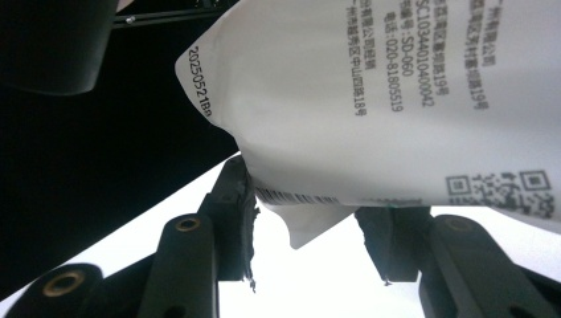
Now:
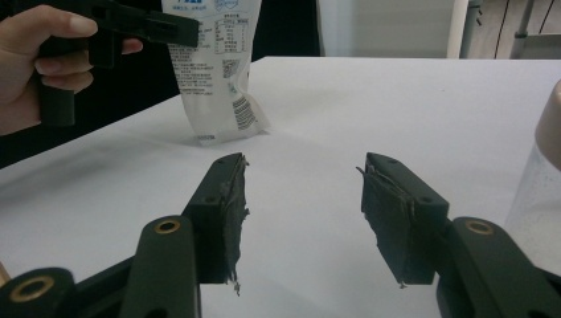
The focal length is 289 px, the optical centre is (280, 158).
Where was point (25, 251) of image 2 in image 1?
out of view
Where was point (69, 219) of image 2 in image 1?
out of view
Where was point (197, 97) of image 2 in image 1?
hidden
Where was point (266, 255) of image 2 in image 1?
out of view
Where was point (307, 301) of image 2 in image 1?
out of view
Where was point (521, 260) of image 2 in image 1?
on the gripper
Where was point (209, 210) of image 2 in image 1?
on the gripper
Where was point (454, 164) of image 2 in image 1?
hidden
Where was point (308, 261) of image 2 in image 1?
out of view
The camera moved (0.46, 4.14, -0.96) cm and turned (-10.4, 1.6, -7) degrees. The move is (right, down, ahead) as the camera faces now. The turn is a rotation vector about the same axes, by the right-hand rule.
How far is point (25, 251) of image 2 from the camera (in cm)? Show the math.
Match in image 1: out of view, so can't triangulate
Depth ≈ 19.5 cm
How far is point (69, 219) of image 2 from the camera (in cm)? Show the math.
Match in image 1: out of view, so can't triangulate
Depth ≈ 21.9 cm
